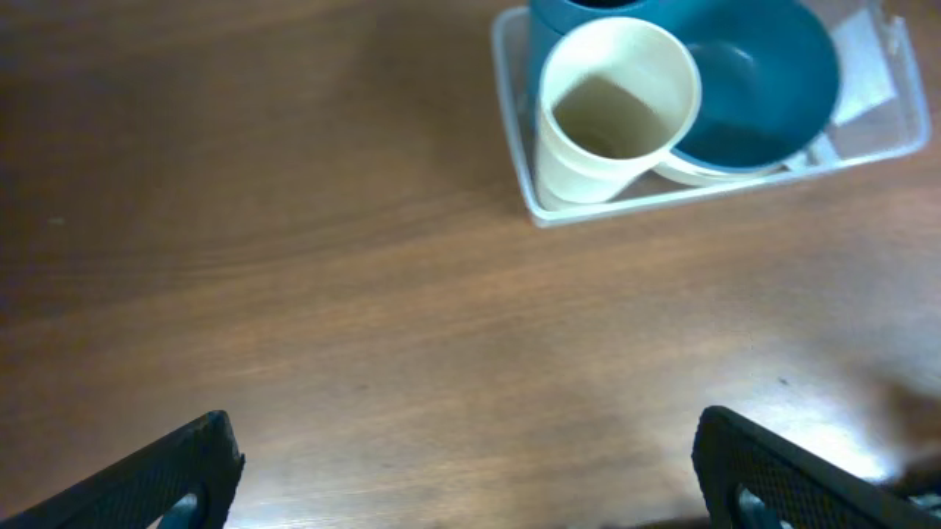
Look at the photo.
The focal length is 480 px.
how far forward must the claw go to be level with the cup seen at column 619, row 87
About 29.0 centimeters.
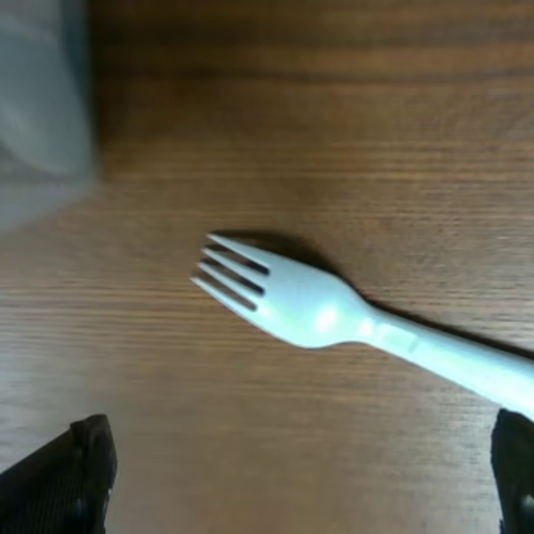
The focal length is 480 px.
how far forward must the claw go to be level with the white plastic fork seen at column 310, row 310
About 6.0 centimeters.
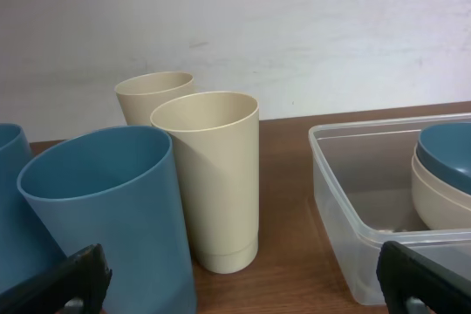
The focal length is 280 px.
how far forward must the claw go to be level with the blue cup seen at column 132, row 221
About 5.6 centimeters.
